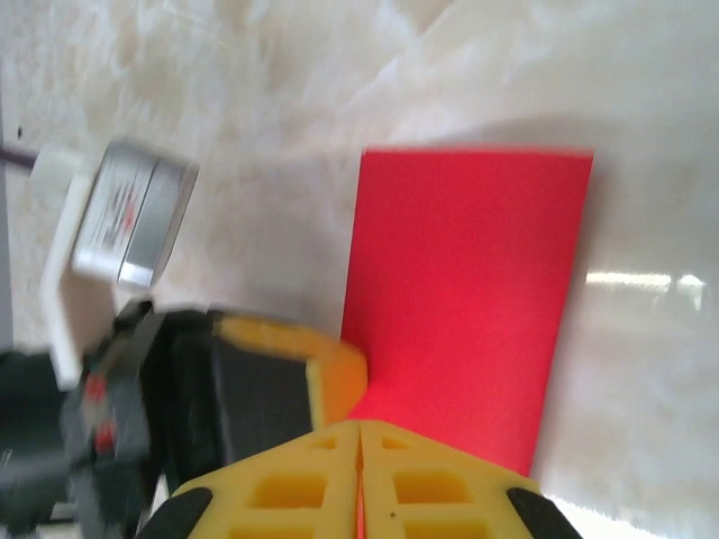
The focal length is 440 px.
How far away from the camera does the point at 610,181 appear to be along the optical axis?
13.1 cm

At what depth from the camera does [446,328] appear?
161 millimetres

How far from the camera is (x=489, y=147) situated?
0.152 m

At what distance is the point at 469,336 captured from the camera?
0.510ft

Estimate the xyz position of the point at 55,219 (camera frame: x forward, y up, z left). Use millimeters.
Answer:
(426, 53, 296)

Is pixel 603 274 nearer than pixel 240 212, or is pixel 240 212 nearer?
pixel 603 274

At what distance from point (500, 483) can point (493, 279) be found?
92 mm

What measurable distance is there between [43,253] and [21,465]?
1.326 feet

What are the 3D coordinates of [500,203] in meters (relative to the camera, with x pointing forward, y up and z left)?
(0.146, 0.023, -0.047)

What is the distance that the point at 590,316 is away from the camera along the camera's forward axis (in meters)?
0.136

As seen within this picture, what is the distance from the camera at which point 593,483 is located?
0.448 ft

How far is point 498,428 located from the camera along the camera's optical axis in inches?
5.92

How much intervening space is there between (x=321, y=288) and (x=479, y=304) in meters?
0.080

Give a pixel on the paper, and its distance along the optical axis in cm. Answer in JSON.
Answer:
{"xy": [472, 303], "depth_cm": 15.4}

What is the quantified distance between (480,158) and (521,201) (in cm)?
2.1

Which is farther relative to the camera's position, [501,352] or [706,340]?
[501,352]

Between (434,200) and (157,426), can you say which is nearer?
(157,426)

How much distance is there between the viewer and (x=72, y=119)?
38.7cm
